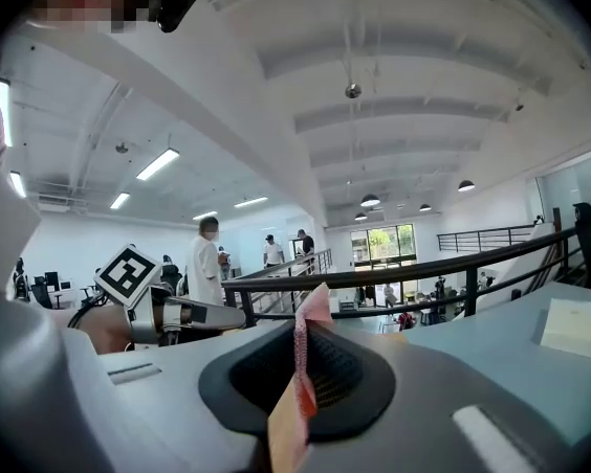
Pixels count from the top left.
Q: Depth to the surface at (x=223, y=240), please.
1: 6.28 metres 2: 10.52 metres
A: 1
Q: I'd like the distance from the camera to the surface at (x=355, y=291).
1: 7.94 metres 2: 16.54 metres 3: 34.45 metres 4: 3.81 metres
A: 1
Q: How far into the scene is the surface at (x=170, y=218), counting from the camera?
1: 5.45 metres 2: 1.85 metres 3: 3.18 metres
A: 1
